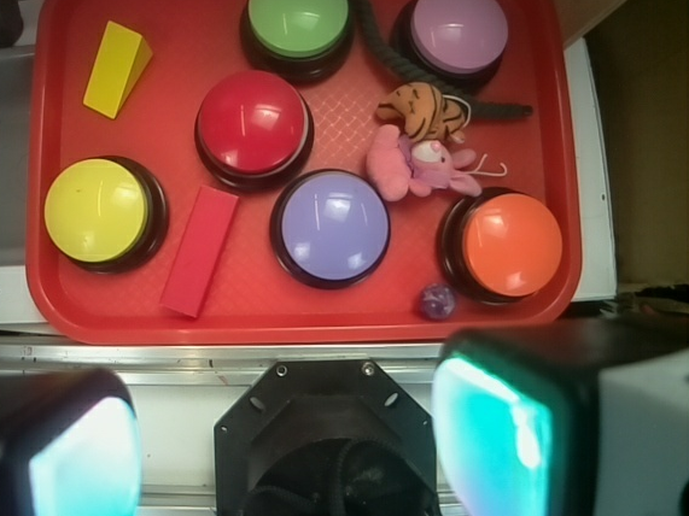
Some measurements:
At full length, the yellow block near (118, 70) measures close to 6.5 cm.
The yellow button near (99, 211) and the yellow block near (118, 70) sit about 11.0 cm from each other.
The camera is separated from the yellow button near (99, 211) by 26.5 cm.
